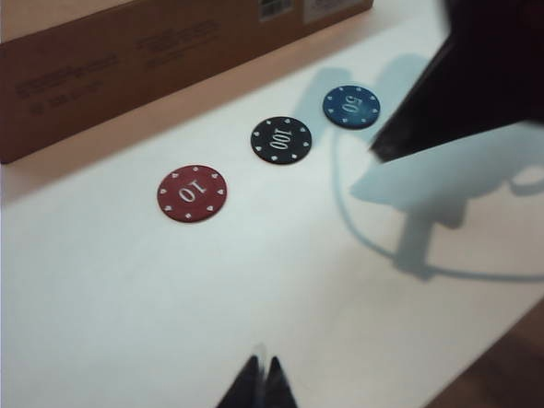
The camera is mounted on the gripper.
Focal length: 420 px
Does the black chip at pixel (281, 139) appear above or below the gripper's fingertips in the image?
Above
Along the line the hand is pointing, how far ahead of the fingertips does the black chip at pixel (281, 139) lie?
Approximately 18.6 cm
